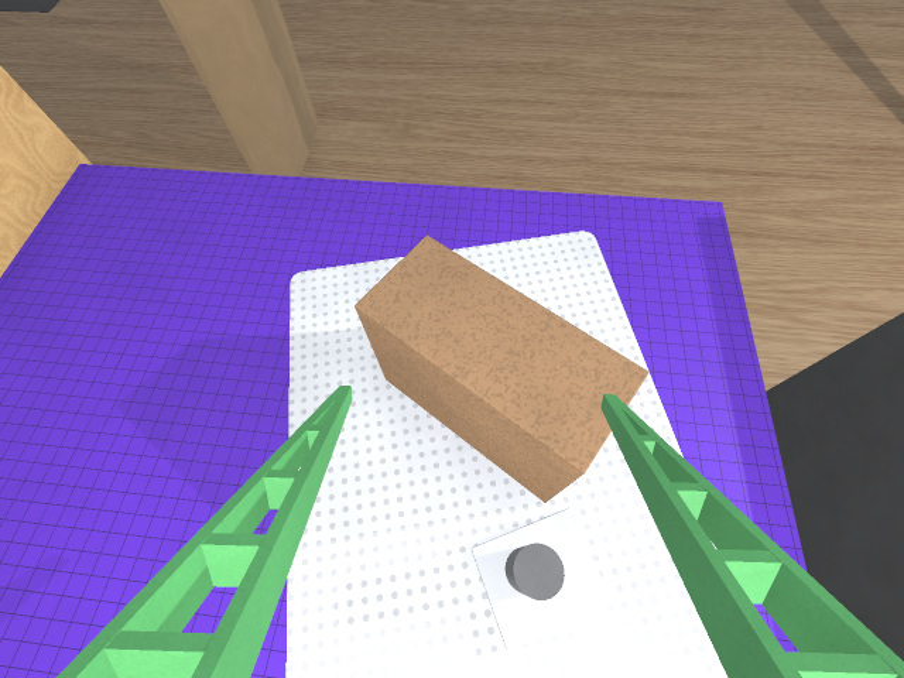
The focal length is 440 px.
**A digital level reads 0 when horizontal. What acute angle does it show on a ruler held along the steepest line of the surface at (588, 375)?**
approx. 0°

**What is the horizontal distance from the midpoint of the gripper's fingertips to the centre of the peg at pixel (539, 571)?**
approx. 7 cm

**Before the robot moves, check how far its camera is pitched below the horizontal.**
approx. 63°

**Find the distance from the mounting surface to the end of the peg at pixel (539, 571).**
approx. 5 cm

